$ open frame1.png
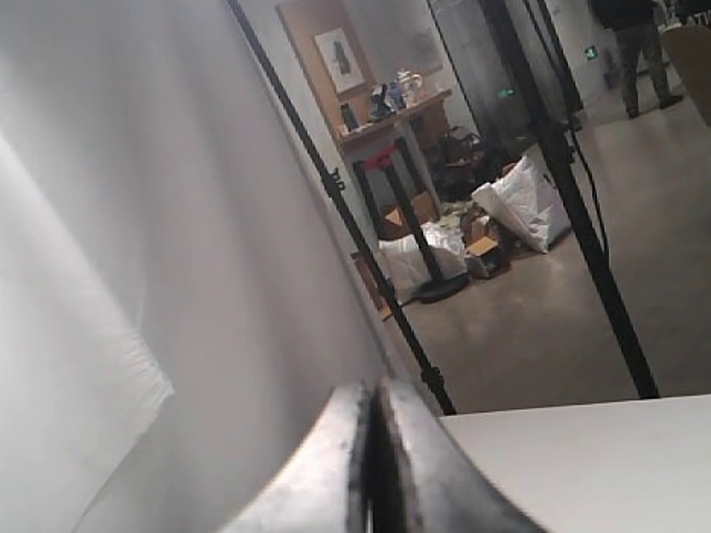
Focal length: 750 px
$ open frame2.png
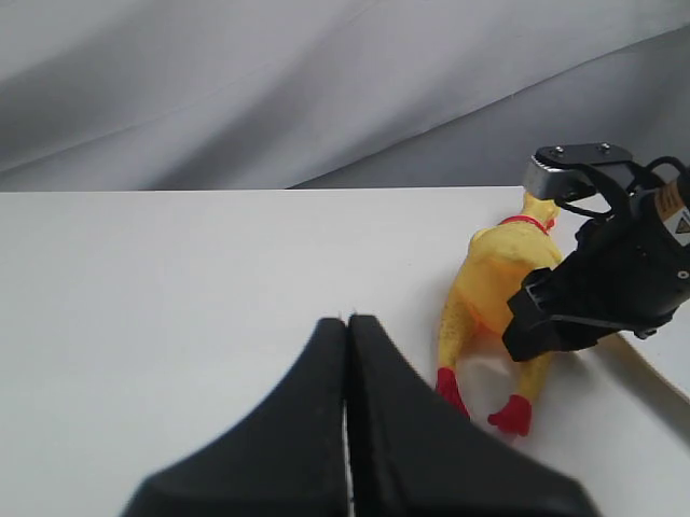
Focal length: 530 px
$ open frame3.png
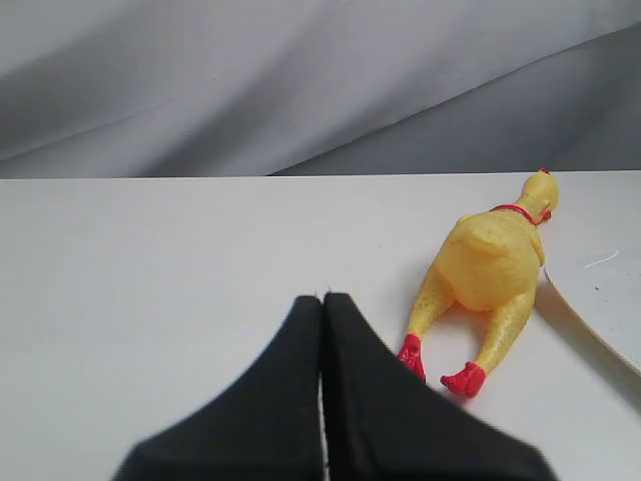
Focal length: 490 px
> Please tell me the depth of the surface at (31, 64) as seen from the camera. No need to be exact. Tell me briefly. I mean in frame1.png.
Maybe 1.0 metres.
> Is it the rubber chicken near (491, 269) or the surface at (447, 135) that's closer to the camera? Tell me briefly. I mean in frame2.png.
The rubber chicken near (491, 269) is in front.
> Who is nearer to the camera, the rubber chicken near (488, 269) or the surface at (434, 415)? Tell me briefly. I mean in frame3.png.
Looks like the surface at (434, 415).
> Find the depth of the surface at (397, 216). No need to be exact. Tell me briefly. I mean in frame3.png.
Roughly 0.6 metres.
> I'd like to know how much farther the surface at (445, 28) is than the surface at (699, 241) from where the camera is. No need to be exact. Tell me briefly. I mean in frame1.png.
The surface at (445, 28) is 0.9 metres farther back.
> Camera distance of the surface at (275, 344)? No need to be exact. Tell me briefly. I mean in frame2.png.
About 0.4 metres.
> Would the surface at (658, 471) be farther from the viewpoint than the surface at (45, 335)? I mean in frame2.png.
No
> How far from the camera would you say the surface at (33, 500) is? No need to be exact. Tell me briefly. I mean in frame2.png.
Approximately 0.3 metres.
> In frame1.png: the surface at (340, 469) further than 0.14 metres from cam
No
